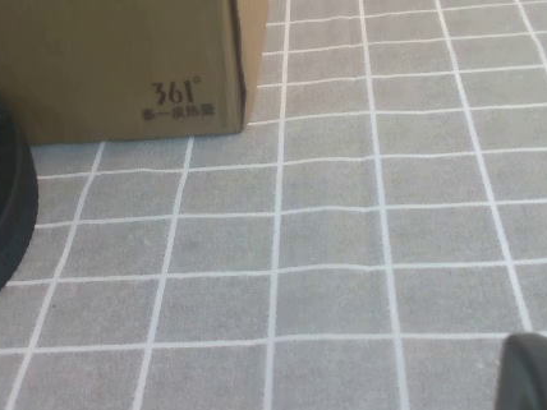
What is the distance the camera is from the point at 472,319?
0.292 meters

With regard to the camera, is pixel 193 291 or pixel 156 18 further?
pixel 156 18

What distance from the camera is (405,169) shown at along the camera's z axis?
37.0 centimetres

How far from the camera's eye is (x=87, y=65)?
379mm

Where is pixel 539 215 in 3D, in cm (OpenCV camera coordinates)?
(11.4, 0.5, 33.5)

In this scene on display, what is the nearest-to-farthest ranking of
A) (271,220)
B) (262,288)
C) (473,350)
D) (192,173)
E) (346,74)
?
(473,350) < (262,288) < (271,220) < (192,173) < (346,74)

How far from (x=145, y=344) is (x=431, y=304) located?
113mm

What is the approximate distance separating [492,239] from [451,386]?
0.081 meters

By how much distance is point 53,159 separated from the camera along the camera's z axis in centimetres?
40.3

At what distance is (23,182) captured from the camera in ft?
1.150

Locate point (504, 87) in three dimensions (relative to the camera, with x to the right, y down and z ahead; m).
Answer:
(0.122, -0.062, 0.418)

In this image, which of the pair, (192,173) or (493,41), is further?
(493,41)

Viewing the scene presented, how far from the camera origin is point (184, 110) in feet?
1.294

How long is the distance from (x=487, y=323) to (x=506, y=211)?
6.8 centimetres

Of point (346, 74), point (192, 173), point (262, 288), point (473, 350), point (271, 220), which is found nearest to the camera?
point (473, 350)

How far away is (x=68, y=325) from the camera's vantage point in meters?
0.308

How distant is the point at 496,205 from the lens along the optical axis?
343 mm

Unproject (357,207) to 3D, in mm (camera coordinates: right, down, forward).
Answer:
(38, 1, 350)

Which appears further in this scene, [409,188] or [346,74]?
[346,74]

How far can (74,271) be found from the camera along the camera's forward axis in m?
0.334

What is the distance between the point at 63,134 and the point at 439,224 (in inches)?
7.93

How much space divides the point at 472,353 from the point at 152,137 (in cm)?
20.6
